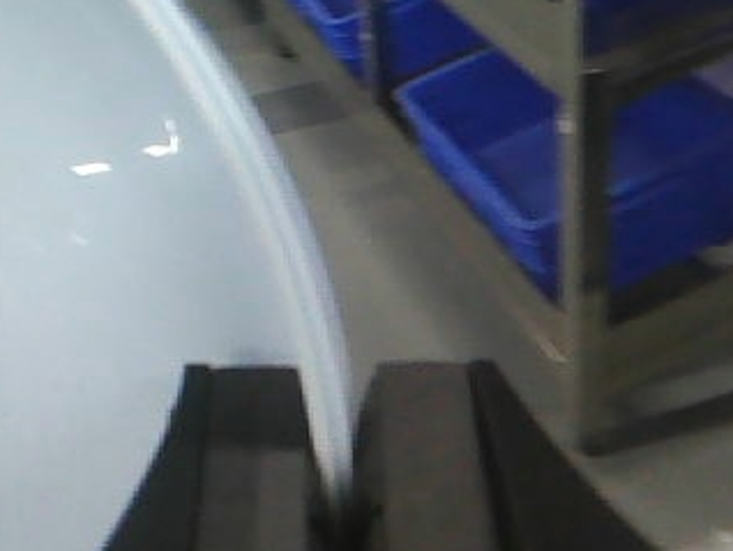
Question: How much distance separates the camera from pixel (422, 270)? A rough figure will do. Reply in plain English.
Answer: Along the camera's viewing axis, pixel (422, 270) is 1818 mm out.

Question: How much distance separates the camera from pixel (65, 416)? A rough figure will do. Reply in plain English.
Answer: Along the camera's viewing axis, pixel (65, 416) is 156 mm out.

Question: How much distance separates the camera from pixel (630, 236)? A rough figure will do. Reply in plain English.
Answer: Along the camera's viewing axis, pixel (630, 236) is 1434 mm out.

